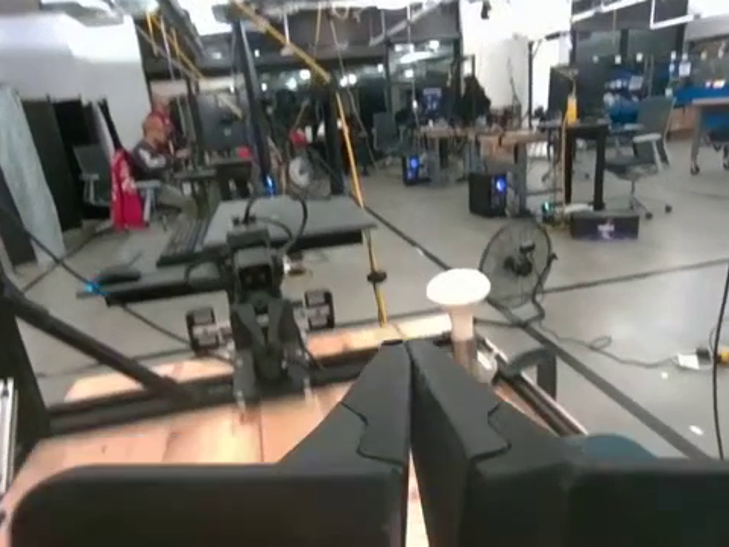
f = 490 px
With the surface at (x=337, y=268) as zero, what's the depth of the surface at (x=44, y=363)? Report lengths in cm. -127 centimetres
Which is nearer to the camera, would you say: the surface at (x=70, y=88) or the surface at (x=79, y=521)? the surface at (x=79, y=521)
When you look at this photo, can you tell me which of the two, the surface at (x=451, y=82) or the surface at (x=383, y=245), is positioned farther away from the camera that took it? the surface at (x=451, y=82)
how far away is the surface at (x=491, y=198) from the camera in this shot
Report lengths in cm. 486 centimetres
